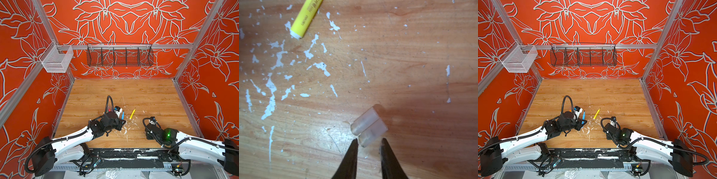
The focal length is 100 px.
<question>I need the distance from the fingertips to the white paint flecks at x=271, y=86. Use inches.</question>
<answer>approximately 7.0 in</answer>
